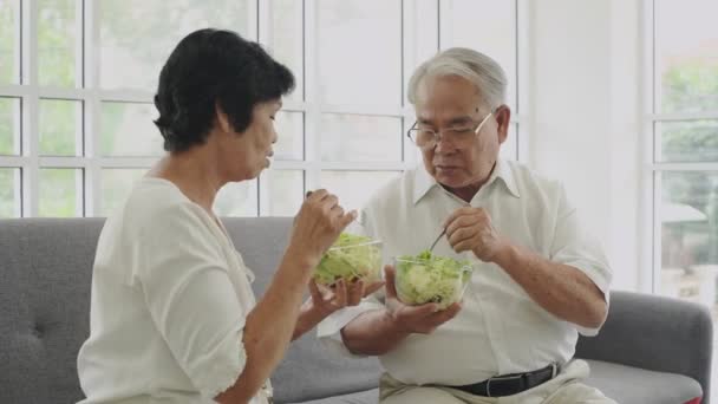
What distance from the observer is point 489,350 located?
215cm

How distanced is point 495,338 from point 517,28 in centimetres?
286

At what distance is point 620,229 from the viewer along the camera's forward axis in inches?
171

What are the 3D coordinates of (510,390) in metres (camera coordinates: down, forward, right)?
(0.45, 2.15, 0.37)

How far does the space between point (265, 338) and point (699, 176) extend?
129 inches

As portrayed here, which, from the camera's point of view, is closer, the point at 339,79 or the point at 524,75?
the point at 339,79

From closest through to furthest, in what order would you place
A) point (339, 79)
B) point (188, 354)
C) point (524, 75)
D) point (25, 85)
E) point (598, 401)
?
point (188, 354)
point (598, 401)
point (25, 85)
point (339, 79)
point (524, 75)

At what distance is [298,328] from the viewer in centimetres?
190

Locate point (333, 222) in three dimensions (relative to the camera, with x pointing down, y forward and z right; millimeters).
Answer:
(37, 1620, -46)

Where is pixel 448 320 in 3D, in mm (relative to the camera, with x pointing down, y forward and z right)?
(262, 1979, 197)

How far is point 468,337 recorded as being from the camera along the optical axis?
2.17 meters

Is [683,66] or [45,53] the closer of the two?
[45,53]

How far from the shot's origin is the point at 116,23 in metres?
3.14

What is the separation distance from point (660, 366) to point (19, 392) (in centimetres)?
211

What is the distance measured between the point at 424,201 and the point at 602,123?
7.21 feet

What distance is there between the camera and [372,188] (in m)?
3.98

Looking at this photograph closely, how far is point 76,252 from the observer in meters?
2.42

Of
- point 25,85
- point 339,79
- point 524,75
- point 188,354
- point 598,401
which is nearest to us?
point 188,354

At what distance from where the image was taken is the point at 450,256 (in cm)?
226

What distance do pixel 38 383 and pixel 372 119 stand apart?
2.07m

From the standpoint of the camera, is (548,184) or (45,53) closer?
(548,184)

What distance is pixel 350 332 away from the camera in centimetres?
219

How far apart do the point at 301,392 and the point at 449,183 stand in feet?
2.97
